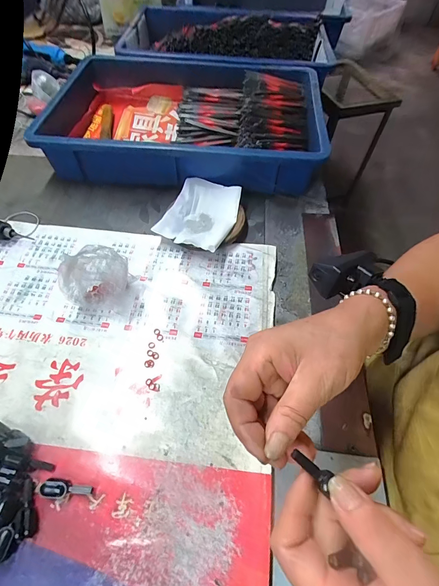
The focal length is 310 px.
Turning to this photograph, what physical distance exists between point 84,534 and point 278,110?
0.582 meters

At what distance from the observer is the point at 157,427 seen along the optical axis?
11.97 inches

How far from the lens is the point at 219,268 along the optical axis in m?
0.412

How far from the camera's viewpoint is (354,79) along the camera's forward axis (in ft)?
4.090

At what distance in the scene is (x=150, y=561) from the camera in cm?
25.0

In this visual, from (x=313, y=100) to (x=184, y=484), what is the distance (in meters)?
0.596

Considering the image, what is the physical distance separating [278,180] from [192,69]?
0.327 m

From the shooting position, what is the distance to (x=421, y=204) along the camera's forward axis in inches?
54.25

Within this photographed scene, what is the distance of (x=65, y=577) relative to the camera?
24.5cm

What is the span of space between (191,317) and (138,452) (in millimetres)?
151

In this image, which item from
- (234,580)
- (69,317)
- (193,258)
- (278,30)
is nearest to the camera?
(234,580)

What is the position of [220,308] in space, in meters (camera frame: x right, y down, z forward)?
(0.002, 0.019, 0.378)

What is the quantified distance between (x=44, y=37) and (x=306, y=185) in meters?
0.897

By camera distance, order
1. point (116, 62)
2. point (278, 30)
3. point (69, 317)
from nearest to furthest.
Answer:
point (69, 317) → point (116, 62) → point (278, 30)

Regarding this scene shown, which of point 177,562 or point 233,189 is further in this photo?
point 233,189

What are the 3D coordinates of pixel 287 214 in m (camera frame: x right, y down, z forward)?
(0.102, -0.118, 0.471)

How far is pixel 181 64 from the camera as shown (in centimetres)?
60.4

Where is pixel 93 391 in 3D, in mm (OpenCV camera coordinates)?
(-130, 102, 324)

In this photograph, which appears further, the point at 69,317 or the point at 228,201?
the point at 228,201

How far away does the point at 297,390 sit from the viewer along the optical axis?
0.202 m

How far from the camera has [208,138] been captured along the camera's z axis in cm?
56.0

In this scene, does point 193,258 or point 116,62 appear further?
point 116,62

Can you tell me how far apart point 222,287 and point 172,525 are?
0.244 metres
